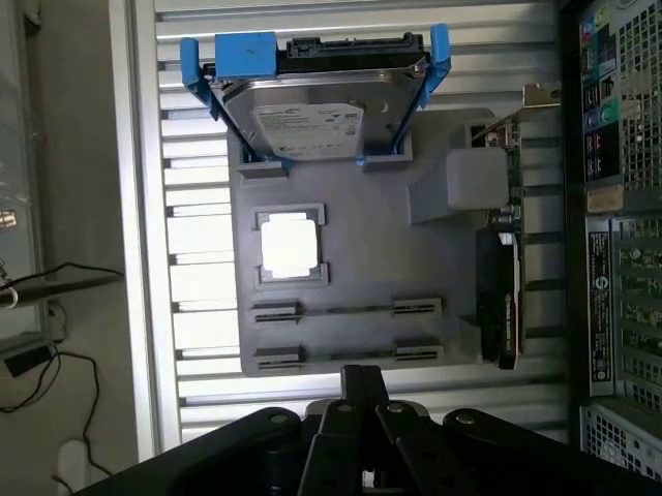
Input: Point to the tray, then give the depth in inches. If something is missing from the image, reply "missing".
Output: x=351, y=238, 12.9 inches
Input: Depth of the point at x=642, y=225 from the viewer? Tell me briefly.
Output: Looks like 11.2 inches.
Input: i need the depth for the point at x=25, y=336
Tell me briefly.
Output: The depth is 40.9 inches.
Input: The case @ x=621, y=259 is how far from the camera? Tell me briefly. If something is missing from the image, reply "missing".
Output: Somewhere near 12.2 inches.
